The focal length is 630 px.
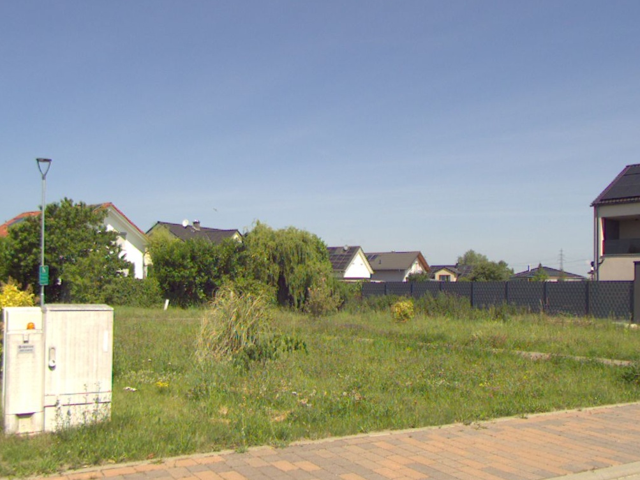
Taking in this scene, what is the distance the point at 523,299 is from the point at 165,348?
3111 cm

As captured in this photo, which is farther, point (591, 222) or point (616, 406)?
point (591, 222)

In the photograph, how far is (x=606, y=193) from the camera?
38864 millimetres

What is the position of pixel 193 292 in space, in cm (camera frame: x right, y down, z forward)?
(-869, 343, 4235)

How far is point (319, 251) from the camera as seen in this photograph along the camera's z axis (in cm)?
5049

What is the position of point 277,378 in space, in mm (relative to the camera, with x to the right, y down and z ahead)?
(-510, 1542, 7218)

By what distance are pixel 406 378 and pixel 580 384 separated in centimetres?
226

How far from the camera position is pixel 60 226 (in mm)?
35911

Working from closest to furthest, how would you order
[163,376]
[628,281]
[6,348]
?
[6,348]
[163,376]
[628,281]

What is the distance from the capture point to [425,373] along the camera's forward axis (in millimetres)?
9064

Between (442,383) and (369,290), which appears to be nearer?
(442,383)

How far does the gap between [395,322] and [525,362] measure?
8.76 m

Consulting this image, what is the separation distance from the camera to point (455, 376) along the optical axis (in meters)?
8.37

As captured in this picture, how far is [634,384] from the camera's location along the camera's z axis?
29.2 ft

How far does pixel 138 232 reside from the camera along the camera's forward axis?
185ft

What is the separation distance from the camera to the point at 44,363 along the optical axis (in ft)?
17.4

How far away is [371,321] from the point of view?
66.9 feet

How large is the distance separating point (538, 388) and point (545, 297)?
32016 mm

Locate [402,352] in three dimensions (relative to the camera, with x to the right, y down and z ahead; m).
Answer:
(1.57, 2.08, 12.16)

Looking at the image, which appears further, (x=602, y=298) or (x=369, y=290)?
(x=369, y=290)

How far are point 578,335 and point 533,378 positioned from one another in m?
6.95

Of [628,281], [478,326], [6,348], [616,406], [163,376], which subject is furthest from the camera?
[628,281]

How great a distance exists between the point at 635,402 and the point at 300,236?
4021 cm
